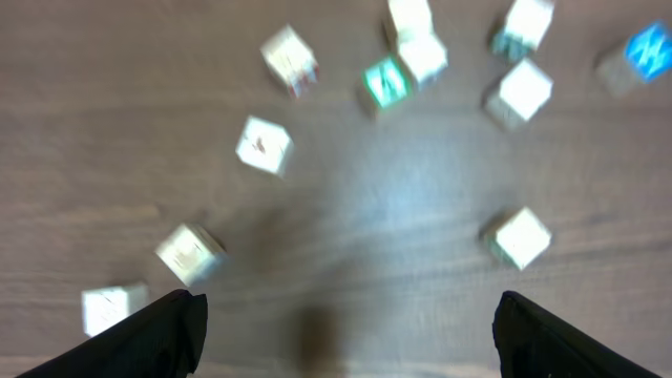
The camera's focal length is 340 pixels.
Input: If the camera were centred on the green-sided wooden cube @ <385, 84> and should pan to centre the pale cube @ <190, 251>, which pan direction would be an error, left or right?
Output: right
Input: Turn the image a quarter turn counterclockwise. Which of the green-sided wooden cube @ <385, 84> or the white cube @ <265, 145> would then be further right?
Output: the white cube
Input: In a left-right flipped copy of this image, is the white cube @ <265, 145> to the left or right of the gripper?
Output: right
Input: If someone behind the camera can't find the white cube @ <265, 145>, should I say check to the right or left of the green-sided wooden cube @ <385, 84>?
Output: left
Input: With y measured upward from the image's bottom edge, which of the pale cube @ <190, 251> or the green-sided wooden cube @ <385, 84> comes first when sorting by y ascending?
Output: the pale cube
